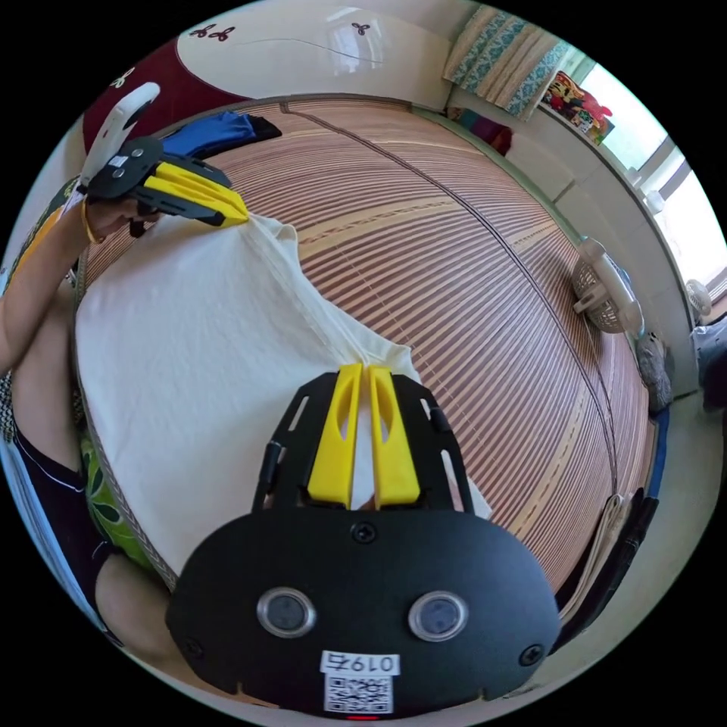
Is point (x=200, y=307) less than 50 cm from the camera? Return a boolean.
True
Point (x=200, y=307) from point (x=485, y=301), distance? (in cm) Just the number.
48.0
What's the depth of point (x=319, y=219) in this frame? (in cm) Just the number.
31.9
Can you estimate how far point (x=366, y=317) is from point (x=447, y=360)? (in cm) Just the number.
13.7
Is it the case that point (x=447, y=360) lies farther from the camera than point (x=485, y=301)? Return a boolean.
False
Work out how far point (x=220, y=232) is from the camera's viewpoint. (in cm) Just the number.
25.5
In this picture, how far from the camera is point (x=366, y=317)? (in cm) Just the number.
29.1
